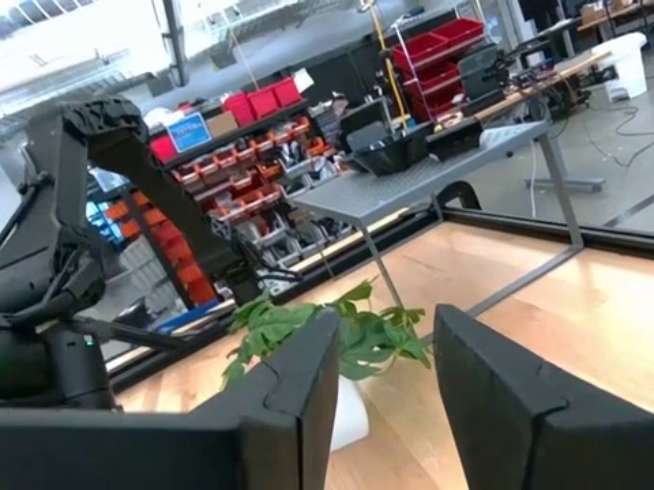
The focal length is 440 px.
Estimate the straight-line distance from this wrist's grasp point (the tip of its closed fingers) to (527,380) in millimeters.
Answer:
46

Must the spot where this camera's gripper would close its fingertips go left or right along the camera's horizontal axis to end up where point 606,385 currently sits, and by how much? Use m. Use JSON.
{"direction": "right", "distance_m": 0.186}

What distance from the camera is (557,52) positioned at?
4577mm

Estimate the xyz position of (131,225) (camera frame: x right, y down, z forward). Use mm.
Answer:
(-1176, -118, 2676)

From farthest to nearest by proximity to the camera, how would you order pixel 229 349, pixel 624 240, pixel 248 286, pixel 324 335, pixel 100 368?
pixel 248 286 > pixel 229 349 > pixel 624 240 > pixel 100 368 > pixel 324 335

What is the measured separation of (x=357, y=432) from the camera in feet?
1.185

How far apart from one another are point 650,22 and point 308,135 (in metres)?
5.014

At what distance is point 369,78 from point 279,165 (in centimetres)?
253.1

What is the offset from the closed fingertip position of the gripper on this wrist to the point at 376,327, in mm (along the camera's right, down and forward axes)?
(24, 44, 226)

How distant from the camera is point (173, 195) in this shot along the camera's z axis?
0.608 metres

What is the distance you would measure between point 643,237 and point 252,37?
4.249 meters

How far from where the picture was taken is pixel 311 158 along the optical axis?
2315 mm

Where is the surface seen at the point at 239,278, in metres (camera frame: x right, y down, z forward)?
(-0.144, 0.055, 0.730)

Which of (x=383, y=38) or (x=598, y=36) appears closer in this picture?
(x=383, y=38)

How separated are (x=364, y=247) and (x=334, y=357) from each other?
2.299 ft

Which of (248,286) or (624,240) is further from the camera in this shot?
(248,286)

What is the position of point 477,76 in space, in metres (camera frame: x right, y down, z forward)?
(1.169, -1.305, 3.376)

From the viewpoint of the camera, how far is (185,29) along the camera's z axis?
3.960m

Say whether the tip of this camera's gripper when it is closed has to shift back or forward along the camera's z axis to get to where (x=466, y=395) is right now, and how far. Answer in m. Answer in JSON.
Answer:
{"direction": "back", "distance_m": 0.027}

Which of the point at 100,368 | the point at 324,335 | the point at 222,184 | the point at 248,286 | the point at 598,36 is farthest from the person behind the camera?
the point at 598,36

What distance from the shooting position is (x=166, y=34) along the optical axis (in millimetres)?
3928

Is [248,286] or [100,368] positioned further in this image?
[248,286]

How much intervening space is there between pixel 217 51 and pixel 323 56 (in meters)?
1.001

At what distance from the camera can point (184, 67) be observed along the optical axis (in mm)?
4028

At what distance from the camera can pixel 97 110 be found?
48.3cm

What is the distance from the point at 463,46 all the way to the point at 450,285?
178.34 inches

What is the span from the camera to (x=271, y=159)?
90.46 inches
